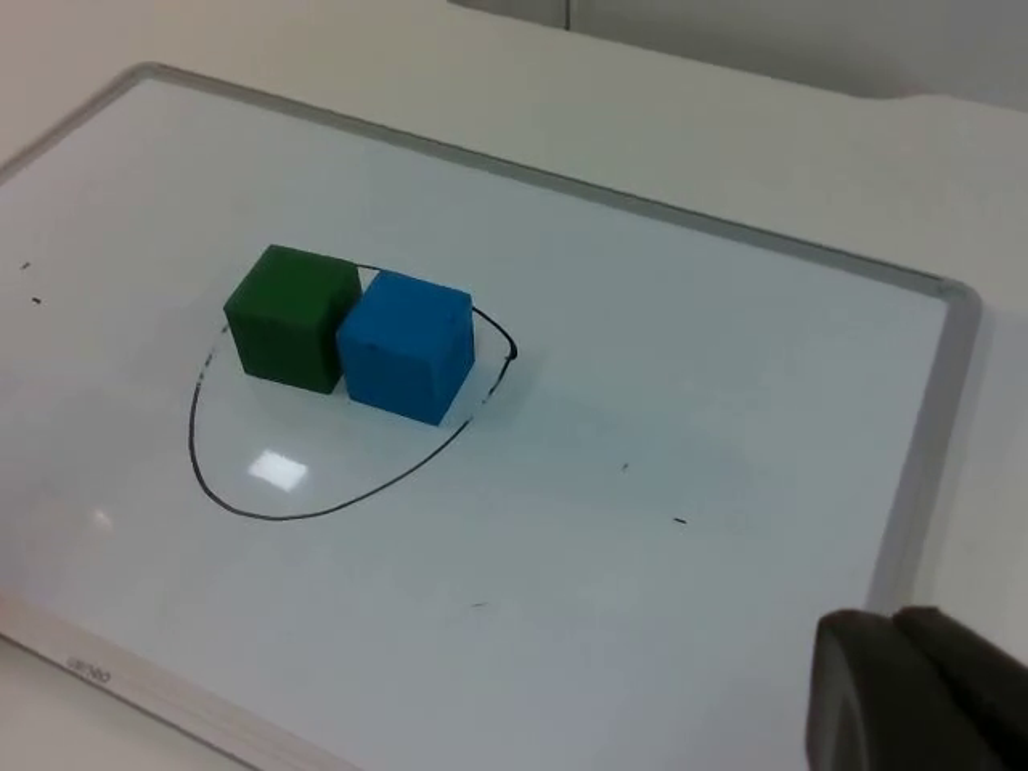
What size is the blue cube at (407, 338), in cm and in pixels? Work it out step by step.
Actual span: about 6.6 cm
Edges: (386, 408), (425, 281)
Apparent span = sqrt((425 - 386)^2 + (408 - 281)^2) = 133 px
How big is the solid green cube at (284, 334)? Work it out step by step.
Actual span: about 6.5 cm
Edges: (273, 379), (304, 253)
Apparent span = sqrt((304 - 273)^2 + (379 - 253)^2) = 130 px
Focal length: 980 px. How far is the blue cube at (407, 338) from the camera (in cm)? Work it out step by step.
Distance = focal length * actual span / apparent span = 980 * 6.6 / 133 = 48.6 cm
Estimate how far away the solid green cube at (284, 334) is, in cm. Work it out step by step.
Distance = focal length * actual span / apparent span = 980 * 6.5 / 130 = 49.0 cm
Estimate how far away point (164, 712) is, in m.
0.394
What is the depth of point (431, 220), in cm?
59.5
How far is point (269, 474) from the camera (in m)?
0.470
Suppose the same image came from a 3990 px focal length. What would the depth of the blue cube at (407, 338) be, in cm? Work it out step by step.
Distance = focal length * actual span / apparent span = 3990 * 6.6 / 133 = 198.0 cm
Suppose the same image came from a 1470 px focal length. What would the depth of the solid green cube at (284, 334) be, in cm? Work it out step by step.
Distance = focal length * actual span / apparent span = 1470 * 6.5 / 130 = 73.5 cm
